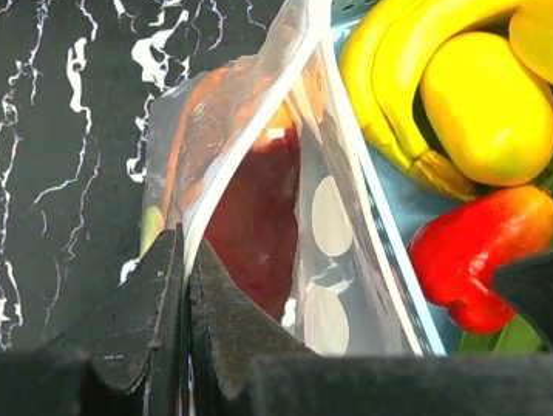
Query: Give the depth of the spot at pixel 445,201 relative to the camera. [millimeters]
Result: Approximately 377 millimeters
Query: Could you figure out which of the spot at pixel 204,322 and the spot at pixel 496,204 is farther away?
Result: The spot at pixel 496,204
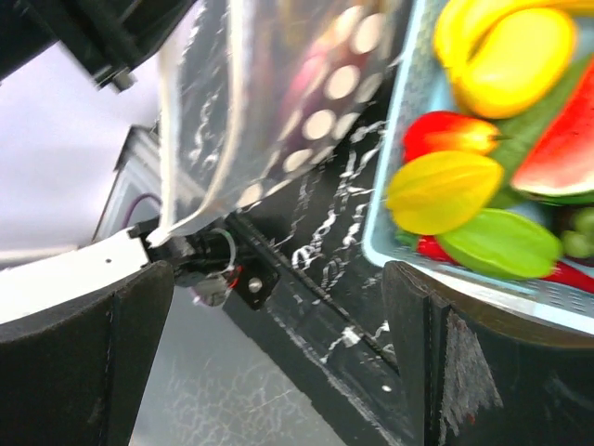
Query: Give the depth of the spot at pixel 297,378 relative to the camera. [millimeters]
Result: Approximately 482 millimeters
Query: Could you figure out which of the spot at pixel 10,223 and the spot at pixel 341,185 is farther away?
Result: The spot at pixel 10,223
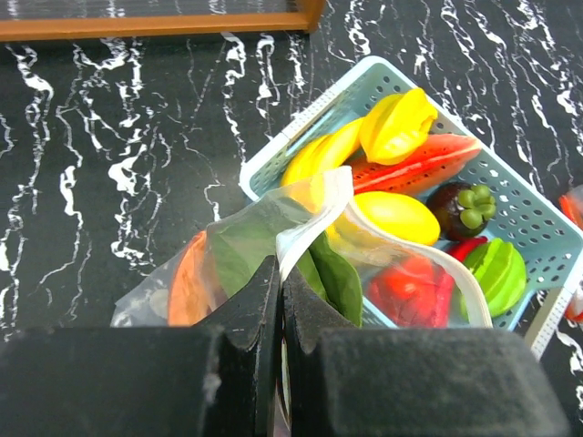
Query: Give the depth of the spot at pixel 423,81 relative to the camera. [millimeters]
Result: Approximately 474 millimeters
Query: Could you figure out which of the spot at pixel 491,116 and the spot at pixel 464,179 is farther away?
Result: The spot at pixel 491,116
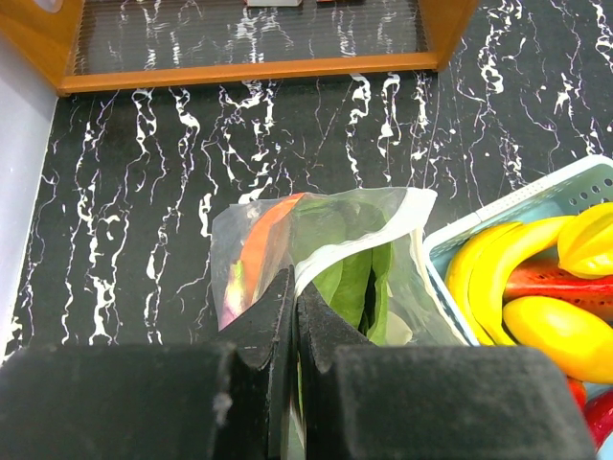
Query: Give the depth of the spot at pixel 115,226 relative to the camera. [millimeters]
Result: Approximately 430 millimeters
